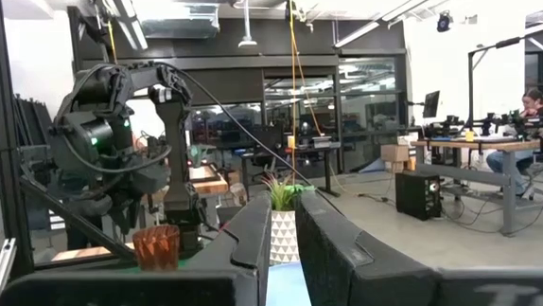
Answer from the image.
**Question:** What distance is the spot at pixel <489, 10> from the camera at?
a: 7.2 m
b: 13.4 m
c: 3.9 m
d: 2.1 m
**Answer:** c

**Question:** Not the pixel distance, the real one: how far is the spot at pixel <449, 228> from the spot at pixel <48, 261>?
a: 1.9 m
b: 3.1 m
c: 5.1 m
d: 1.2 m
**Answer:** b

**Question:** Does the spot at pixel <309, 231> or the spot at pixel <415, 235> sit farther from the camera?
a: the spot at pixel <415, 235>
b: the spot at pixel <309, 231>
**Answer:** a

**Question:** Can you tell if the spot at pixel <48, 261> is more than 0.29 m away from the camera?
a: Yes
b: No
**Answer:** a

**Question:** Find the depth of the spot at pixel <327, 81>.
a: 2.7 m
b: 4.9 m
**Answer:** b

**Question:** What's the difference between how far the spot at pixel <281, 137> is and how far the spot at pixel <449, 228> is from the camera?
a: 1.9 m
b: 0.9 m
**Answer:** b

